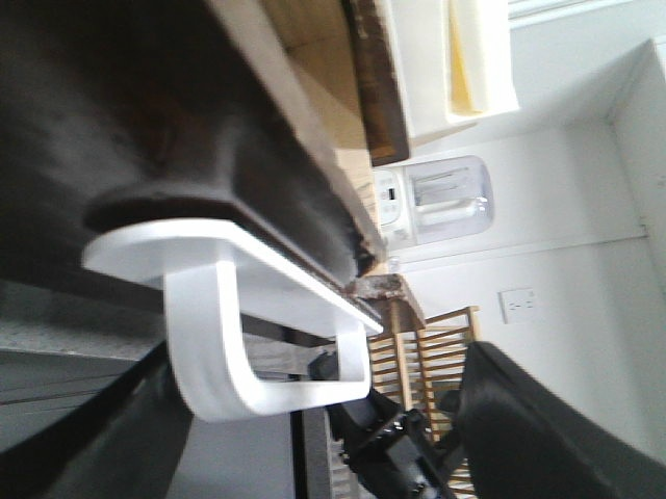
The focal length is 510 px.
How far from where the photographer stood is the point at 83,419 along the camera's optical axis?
3.04 inches

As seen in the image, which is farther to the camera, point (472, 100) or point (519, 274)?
point (519, 274)

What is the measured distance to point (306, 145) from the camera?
76mm

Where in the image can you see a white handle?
[239,312]

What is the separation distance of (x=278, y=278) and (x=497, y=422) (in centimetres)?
4.9

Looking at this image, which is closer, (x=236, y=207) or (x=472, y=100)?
(x=236, y=207)

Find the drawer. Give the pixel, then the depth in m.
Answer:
[125,114], 0.062 m

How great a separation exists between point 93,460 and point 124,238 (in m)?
0.030

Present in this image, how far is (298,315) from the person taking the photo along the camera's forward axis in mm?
141

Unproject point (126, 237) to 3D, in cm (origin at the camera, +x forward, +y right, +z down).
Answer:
(7.8, -3.1, 0.1)

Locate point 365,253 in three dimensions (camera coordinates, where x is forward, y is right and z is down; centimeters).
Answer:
(12.7, 0.8, 0.6)

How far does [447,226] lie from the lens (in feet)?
4.417

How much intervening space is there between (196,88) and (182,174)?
1.8 cm

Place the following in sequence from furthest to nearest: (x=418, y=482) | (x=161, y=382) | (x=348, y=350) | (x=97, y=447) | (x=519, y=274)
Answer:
(x=519, y=274) > (x=418, y=482) > (x=348, y=350) > (x=161, y=382) > (x=97, y=447)

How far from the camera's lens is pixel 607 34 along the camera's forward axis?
109.7 centimetres

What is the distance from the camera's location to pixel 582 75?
4.066 feet

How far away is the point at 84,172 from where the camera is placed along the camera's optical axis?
0.071 metres

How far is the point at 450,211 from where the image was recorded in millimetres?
1339

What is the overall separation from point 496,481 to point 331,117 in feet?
1.089
